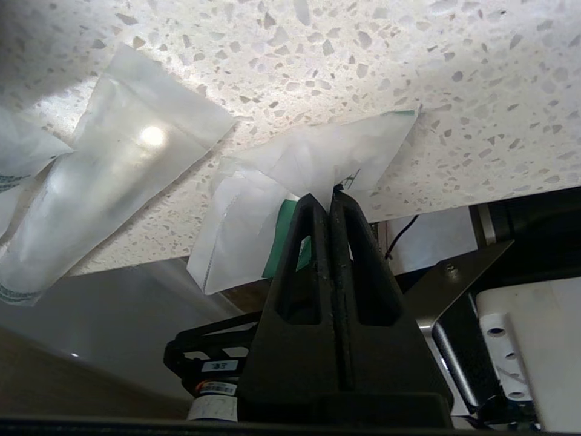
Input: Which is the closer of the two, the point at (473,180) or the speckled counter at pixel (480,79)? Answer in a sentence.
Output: The speckled counter at pixel (480,79) is closer.
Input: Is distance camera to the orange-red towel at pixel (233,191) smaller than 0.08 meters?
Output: This photo doesn't show any orange-red towel.
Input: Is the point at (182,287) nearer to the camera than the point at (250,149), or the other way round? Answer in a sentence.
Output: The point at (250,149) is nearer the lens.
